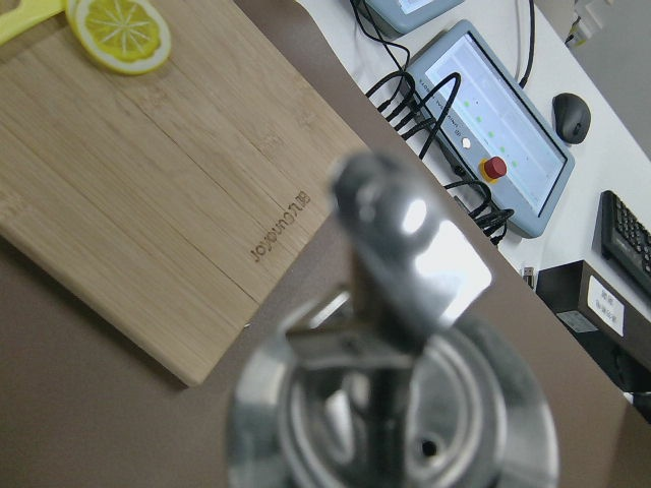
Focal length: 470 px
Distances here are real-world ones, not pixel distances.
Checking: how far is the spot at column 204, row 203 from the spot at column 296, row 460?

Approx. 7.3 in.

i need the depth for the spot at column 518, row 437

Approx. 6.7 in.

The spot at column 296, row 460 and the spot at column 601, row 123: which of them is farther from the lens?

The spot at column 601, row 123.

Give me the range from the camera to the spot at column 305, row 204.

Approx. 13.8 in.

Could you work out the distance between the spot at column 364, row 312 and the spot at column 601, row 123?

Approx. 38.4 in.

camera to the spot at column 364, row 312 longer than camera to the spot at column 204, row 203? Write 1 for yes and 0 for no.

0

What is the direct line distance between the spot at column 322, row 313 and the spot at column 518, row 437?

Approx. 3.5 in.

